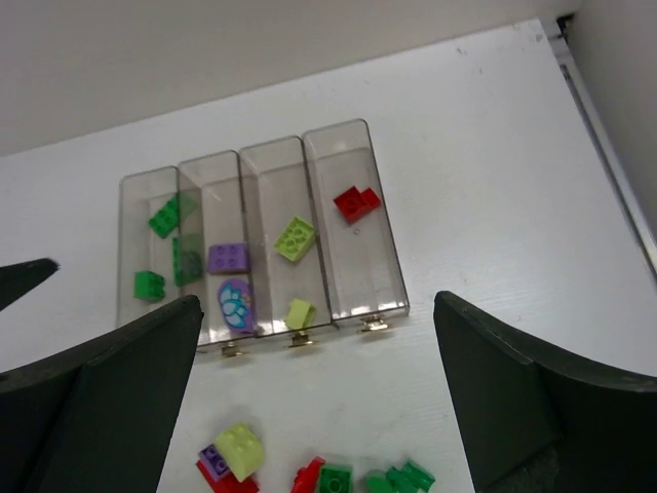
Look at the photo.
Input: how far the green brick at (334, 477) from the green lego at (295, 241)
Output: 25.1 cm.
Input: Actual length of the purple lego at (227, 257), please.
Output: 5.0 cm.
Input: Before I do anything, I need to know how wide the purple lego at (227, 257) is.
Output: 3.5 cm.
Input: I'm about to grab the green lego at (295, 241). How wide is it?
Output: 3.6 cm.
